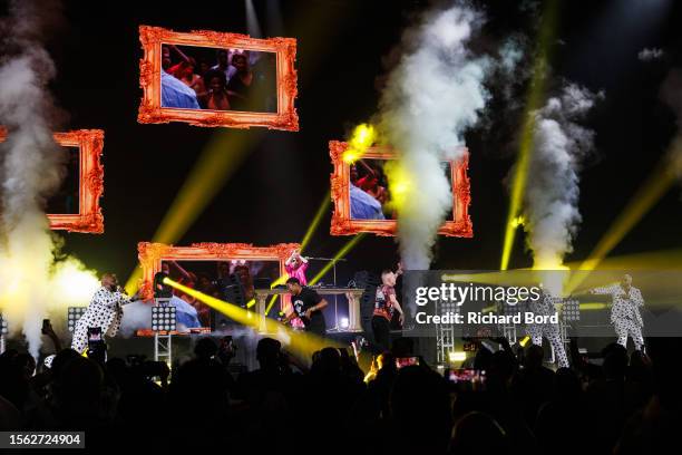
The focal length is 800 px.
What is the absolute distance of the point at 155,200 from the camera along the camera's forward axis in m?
13.3

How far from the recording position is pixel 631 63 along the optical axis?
16031mm

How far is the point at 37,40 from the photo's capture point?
12.6m

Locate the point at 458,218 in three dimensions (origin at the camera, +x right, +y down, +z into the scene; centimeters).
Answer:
(224, -18, 1524)

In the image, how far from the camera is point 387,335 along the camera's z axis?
40.9ft

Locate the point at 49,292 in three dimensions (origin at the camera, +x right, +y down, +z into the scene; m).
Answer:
(-4.45, 0.99, 12.23)

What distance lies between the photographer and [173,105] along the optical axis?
1370 cm

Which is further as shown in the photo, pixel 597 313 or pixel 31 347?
pixel 597 313

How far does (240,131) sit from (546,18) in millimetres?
6359

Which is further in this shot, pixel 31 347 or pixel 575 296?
pixel 575 296

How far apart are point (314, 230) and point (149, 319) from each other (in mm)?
3386

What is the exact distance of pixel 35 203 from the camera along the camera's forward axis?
1244 centimetres

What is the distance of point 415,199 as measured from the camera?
587 inches

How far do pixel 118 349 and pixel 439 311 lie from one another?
5.16 metres

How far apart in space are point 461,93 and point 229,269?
5.56 metres

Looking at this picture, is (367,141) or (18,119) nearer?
(18,119)

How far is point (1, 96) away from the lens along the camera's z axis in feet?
40.4

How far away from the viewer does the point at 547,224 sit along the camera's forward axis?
609 inches

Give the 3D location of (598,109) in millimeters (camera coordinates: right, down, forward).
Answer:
(5111, -2329, 15883)

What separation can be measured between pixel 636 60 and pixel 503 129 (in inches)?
125

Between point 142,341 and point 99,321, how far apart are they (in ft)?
5.56
